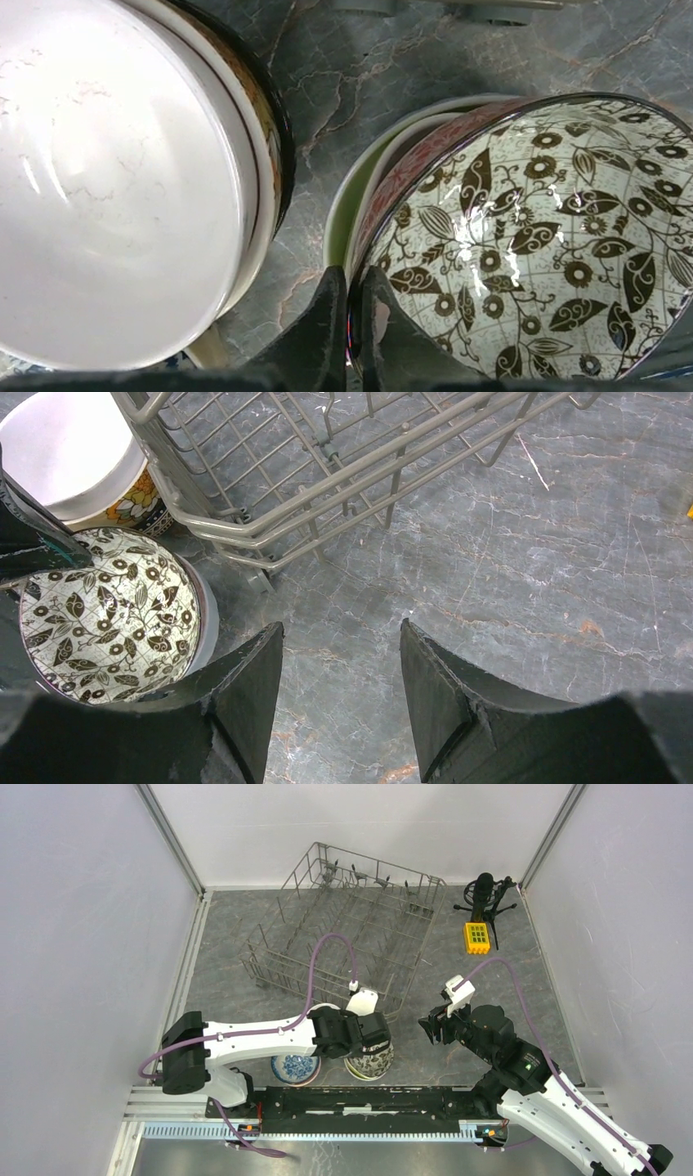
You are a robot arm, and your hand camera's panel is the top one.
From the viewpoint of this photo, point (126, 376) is 34 mm away.
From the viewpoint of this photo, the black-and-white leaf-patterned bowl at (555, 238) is 184 mm away.
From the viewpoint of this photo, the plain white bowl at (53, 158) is 176 mm away.
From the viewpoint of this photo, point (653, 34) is 209 mm away.
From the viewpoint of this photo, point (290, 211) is 243 mm away.
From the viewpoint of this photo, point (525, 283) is 189 mm away.
